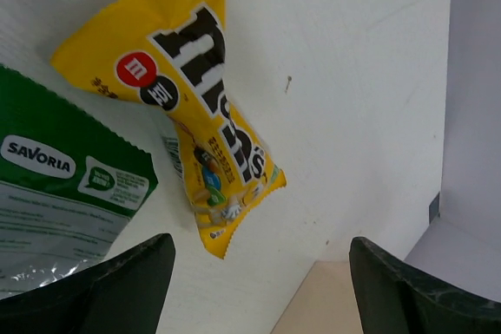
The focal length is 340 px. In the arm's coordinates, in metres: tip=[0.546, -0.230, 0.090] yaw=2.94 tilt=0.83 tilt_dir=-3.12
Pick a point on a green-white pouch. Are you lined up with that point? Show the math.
Green-white pouch: at (75, 182)
Going straight down, the gripper lands at: (217, 208)
Gap right in the image ≈ -0.049 m
Gap up in the image ≈ 0.037 m
Image right, in the arm's axes = (cos(yaw), sin(yaw)) = (cos(2.94), sin(2.94)) = (-0.980, 0.200)
Image up, in the arm's axes = (-sin(yaw), cos(yaw)) = (-0.200, -0.980)
Move = gap right × image right + gap up × image up = -0.049 × (-0.980, 0.200) + 0.037 × (-0.200, -0.980) = (0.041, -0.046) m
New position = tip + move = (0.546, -0.230) + (0.041, -0.046) = (0.587, -0.276) m
Distance to move = √(0.041² + (-0.046)²) = 0.062 m
Lined up (within 0.02 m)? 0.062 ≥ 0.02, so no
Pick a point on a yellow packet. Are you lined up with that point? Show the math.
Yellow packet: at (151, 49)
Going straight down, the gripper lands at: (217, 208)
Gap right in the image ≈ -0.012 m
Gap up in the image ≈ 0.074 m
Image right, in the arm's axes = (cos(yaw), sin(yaw)) = (cos(2.94), sin(2.94)) = (-0.980, 0.200)
Image up, in the arm's axes = (-sin(yaw), cos(yaw)) = (-0.200, -0.980)
Move = gap right × image right + gap up × image up = -0.012 × (-0.980, 0.200) + 0.074 × (-0.200, -0.980) = (-0.003, -0.075) m
New position = tip + move = (0.546, -0.230) + (-0.003, -0.075) = (0.543, -0.305) m
Distance to move = √((-0.003)² + (-0.075)²) = 0.075 m
Lined up (within 0.02 m)? 0.075 ≥ 0.02, so no
